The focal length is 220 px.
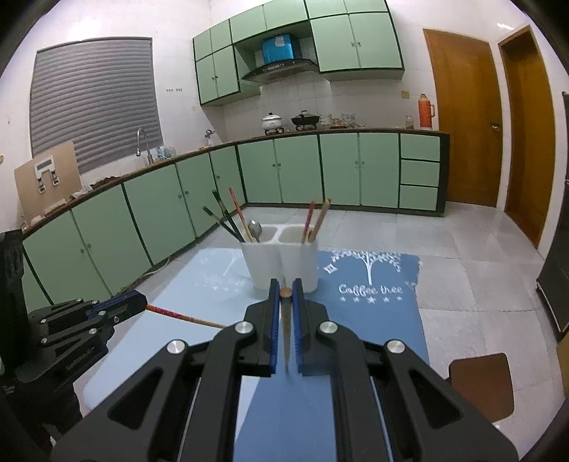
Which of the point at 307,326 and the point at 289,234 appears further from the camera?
the point at 289,234

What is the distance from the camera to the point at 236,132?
2.74m

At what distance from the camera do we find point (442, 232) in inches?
57.27

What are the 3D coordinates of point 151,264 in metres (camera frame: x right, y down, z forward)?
(-1.043, 0.247, 1.469)

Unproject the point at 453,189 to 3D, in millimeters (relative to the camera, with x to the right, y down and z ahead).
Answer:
(1927, -488, 1910)

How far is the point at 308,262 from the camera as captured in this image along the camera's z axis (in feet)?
1.31

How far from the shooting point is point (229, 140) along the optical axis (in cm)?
284.4

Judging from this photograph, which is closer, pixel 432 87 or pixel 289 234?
pixel 289 234

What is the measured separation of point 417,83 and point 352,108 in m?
0.82

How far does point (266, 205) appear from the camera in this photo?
8.158 ft

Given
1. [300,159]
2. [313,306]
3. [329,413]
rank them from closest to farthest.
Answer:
[313,306] → [329,413] → [300,159]

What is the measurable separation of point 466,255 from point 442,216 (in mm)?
667

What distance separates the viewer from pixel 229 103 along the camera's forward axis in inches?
100.19

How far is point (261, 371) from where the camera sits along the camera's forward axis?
63 millimetres

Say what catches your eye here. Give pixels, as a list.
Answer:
- red-ended chopstick (177, 315)

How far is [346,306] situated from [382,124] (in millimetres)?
2253

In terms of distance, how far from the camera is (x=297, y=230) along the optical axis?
438 millimetres

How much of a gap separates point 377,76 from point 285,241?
2.19 m
